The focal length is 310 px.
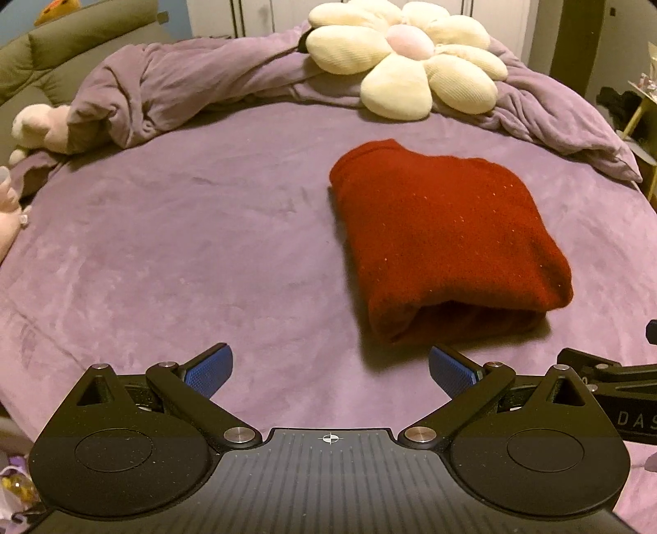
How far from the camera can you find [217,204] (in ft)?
1.465

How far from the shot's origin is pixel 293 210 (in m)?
0.432

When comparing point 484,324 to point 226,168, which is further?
point 226,168

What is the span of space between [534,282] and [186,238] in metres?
0.434

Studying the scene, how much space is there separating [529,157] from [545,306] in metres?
0.440

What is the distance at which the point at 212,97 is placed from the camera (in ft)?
2.010

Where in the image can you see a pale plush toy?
(32, 127)

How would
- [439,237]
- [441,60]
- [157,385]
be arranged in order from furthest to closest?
[441,60] → [439,237] → [157,385]

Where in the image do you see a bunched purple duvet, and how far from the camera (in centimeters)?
(164, 86), 55.9 centimeters

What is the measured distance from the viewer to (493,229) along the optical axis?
259 millimetres

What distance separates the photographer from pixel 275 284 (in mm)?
350

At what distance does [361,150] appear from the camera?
1.349 feet

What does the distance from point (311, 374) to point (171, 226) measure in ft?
1.027

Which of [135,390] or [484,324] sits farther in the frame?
[484,324]

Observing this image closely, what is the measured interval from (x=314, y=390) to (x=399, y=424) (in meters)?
0.085

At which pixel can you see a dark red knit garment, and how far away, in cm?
(444, 238), 24.7 cm

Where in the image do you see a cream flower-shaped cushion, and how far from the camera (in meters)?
(406, 54), 0.608 meters

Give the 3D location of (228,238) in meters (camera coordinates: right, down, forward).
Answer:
(-0.137, -0.045, 0.400)

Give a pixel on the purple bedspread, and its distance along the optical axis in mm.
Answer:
[172,246], 395 mm

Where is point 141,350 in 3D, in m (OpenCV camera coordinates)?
(-0.214, 0.089, 0.293)

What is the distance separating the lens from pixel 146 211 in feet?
1.470

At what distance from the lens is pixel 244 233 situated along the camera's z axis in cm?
40.5
